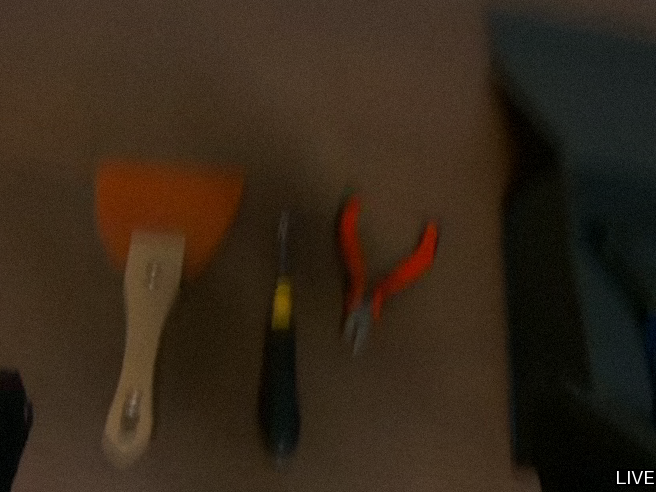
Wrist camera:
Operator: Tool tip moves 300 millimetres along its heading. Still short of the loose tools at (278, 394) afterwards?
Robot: Nope.
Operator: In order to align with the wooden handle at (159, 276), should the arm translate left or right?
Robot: For the wooden handle at (159, 276), it's left.
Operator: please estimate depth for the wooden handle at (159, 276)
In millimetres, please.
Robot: 320 millimetres or so.
